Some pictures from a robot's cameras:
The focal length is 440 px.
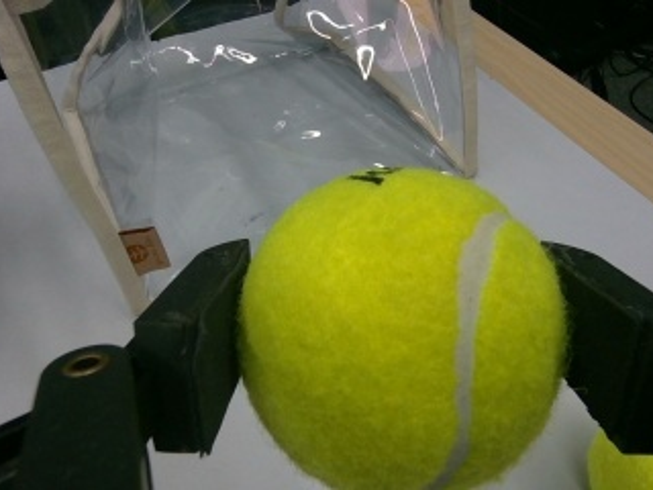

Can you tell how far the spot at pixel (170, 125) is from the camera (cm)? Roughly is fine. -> 36
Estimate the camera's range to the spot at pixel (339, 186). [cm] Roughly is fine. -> 8
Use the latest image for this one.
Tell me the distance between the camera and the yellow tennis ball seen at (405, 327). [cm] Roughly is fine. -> 7
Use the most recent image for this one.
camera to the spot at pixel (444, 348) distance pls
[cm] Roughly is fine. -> 7
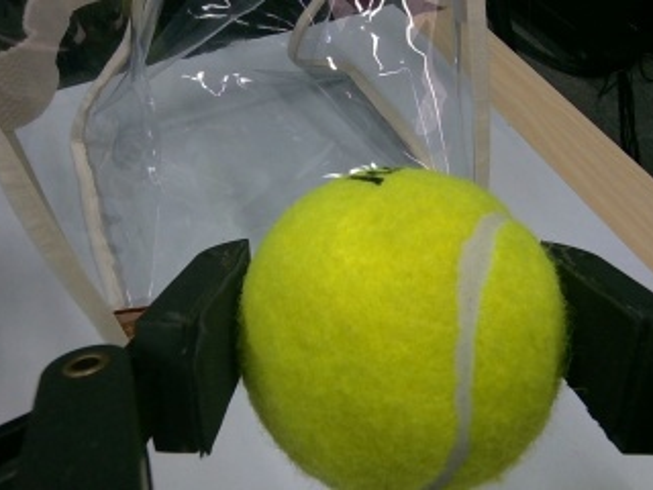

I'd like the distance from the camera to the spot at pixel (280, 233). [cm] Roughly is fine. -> 8
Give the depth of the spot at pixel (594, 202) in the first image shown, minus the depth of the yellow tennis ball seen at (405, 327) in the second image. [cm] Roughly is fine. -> 24
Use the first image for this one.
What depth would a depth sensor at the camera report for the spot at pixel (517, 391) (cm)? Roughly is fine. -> 7
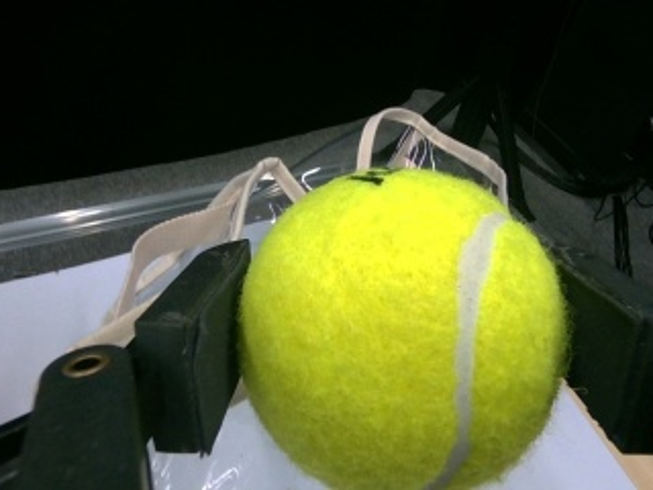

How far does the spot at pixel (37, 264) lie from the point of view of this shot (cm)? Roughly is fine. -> 113
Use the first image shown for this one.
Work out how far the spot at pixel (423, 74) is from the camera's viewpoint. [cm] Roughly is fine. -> 37
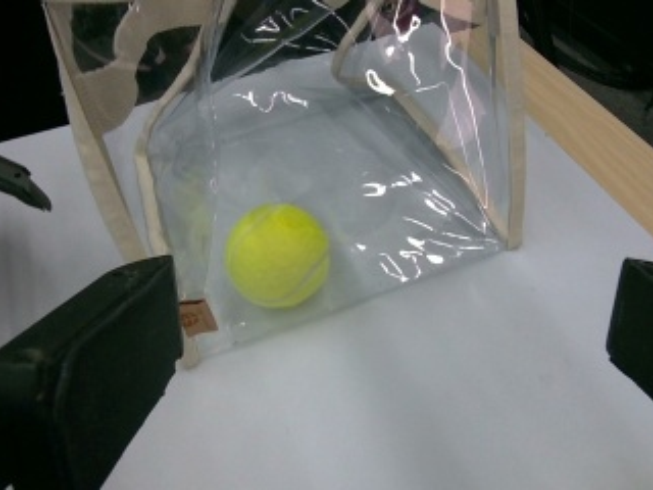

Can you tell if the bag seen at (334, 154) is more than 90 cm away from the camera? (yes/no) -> No.
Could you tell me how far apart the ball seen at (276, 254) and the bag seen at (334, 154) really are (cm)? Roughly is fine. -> 16
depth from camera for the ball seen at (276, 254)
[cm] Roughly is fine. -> 26
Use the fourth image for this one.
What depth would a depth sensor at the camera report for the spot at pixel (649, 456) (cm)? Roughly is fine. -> 24
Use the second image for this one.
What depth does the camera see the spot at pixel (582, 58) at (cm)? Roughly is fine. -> 139
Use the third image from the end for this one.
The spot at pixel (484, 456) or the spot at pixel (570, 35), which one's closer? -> spot at pixel (484, 456)
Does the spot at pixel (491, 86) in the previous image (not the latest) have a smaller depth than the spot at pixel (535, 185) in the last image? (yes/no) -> No.
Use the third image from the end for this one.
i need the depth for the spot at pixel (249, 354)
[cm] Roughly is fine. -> 8
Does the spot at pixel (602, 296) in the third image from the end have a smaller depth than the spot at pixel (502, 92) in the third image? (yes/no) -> Yes.
